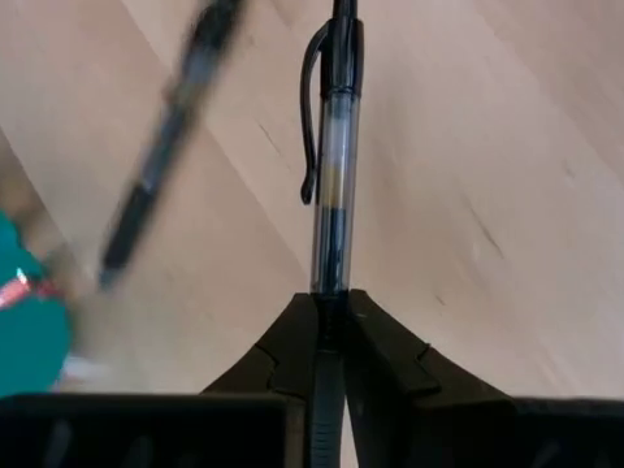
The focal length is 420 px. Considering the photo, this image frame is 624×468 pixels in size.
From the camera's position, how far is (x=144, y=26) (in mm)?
172

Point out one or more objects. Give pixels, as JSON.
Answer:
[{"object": "clear-barrelled pen", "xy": [330, 169]}]

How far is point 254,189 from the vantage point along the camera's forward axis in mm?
162

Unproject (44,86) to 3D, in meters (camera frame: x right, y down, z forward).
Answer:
(-0.128, -0.071, 0.194)

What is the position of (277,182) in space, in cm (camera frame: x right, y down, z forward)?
(-1.3, -1.9, 15.9)

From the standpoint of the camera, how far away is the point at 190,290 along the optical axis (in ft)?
0.578

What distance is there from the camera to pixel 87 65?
0.605 ft

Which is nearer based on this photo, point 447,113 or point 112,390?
point 447,113

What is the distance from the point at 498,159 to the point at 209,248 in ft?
0.363

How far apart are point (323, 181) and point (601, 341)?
0.320ft

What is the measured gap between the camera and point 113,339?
0.193 m

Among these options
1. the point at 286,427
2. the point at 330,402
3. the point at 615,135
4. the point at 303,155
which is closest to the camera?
the point at 286,427

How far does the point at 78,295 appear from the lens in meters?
0.198

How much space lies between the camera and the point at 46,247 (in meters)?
0.203

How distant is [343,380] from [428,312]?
0.060 m

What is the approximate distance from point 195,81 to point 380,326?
130 mm

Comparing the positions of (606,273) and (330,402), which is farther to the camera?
(606,273)

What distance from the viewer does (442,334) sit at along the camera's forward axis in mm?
144
